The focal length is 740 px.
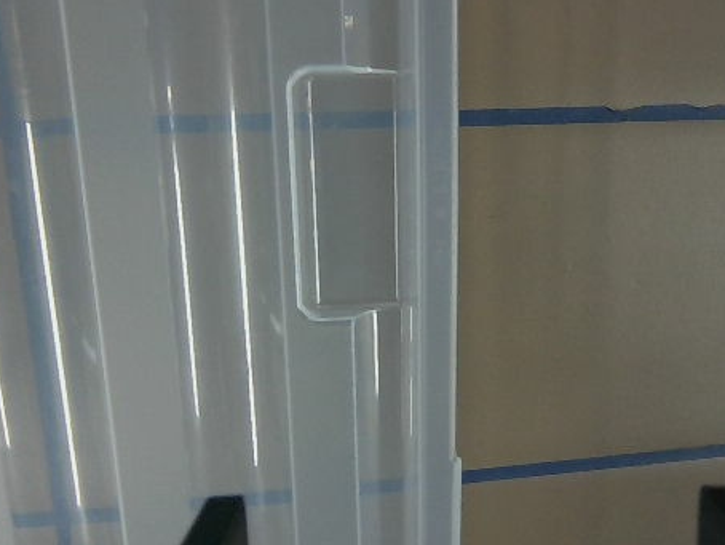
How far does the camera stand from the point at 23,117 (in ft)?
1.337

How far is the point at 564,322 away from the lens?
1.559ft

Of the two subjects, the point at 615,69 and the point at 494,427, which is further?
the point at 494,427

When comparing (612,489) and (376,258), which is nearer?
(376,258)

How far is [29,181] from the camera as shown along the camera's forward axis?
1.371 ft

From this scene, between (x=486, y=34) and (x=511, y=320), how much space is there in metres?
0.177

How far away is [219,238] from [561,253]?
0.687ft

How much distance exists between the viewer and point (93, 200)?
1.393 feet

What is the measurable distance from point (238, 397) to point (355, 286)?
0.327 feet

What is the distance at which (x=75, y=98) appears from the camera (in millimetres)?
408

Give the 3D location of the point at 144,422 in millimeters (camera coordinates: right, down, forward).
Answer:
(-132, 91, 466)

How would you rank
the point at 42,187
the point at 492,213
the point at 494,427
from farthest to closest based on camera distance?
the point at 494,427, the point at 492,213, the point at 42,187

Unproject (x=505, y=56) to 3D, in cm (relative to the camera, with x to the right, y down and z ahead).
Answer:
(8.3, -12.5, 42.2)

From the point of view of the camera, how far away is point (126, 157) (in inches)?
16.50

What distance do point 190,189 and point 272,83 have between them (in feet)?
0.248

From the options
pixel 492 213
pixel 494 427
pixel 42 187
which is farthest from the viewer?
pixel 494 427

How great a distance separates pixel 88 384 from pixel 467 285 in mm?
235

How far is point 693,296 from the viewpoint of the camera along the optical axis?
479 mm

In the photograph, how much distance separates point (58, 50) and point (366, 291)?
216 mm

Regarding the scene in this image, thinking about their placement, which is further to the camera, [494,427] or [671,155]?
[494,427]

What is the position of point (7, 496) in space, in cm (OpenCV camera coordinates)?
(-21.5, 13.5, 47.1)

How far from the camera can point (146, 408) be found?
0.464 m

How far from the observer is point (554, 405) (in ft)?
1.615
